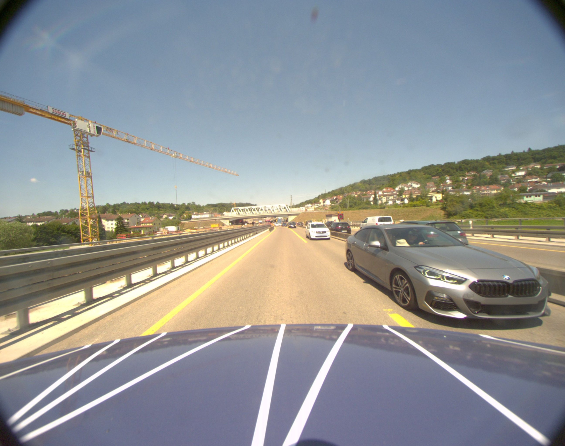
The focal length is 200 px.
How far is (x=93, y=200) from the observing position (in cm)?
4457

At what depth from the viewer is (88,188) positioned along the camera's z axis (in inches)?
1716

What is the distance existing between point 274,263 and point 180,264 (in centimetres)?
398

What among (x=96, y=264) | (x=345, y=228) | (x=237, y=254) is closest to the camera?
(x=96, y=264)

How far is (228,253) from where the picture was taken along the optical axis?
11103mm

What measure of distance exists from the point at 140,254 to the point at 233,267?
322 centimetres

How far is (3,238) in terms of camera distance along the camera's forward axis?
45578mm

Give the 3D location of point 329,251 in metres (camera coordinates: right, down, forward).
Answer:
(2.49, 1.44, 10.71)

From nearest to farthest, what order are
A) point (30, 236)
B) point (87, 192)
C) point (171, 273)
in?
point (171, 273)
point (87, 192)
point (30, 236)

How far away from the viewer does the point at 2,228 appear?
149 feet

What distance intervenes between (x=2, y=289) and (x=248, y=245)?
41.9 ft

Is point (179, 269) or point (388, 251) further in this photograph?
point (179, 269)

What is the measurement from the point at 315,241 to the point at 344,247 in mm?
10214

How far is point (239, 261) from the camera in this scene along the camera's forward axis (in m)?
8.82

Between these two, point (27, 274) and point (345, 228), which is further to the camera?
point (345, 228)

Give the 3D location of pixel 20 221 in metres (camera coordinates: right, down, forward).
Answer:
(-64.84, -0.89, 48.83)

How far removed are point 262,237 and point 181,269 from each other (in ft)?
48.7

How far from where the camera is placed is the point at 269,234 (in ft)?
88.9

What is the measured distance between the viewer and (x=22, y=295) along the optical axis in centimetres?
277

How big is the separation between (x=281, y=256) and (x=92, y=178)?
56594 millimetres

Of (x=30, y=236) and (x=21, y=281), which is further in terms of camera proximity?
(x=30, y=236)

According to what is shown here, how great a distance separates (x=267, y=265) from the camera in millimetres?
7791

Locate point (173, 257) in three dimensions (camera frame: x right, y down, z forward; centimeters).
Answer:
(-364, 107, 658)
